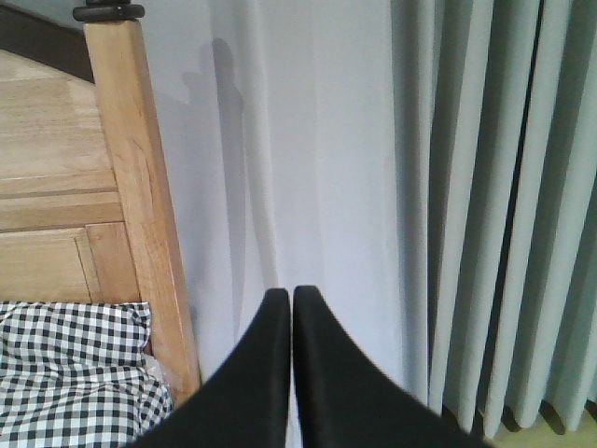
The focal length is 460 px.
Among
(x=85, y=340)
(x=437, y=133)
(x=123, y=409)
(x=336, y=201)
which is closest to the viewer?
(x=123, y=409)

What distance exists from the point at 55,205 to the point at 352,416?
74.0cm

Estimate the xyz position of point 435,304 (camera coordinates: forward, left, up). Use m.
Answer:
(0.999, -0.312, -0.218)

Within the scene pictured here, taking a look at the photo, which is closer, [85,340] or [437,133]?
[85,340]

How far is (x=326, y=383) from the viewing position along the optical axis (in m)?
0.076

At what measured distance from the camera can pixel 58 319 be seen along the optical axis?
2.401ft

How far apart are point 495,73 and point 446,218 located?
0.287 m

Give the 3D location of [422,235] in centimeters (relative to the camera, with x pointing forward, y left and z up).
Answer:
(92.3, -26.3, -6.4)

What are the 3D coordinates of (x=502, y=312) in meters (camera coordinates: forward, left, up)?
(0.996, -0.453, -0.232)

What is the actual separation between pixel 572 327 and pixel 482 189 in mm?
431

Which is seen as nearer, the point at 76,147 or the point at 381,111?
the point at 76,147

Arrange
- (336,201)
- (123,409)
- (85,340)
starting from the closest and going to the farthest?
(123,409), (85,340), (336,201)

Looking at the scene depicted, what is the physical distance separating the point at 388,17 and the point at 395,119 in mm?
180

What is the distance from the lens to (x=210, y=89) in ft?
2.571

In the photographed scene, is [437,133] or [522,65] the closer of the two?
[522,65]

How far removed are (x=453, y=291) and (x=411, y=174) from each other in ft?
0.927

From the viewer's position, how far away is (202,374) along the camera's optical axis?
0.880 m

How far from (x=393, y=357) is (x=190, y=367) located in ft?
1.233

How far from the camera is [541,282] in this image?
3.325ft

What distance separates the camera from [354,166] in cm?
80.5

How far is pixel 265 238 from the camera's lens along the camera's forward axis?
0.789 m

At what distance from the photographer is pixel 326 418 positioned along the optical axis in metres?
0.065

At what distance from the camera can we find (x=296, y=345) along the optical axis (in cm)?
10.1
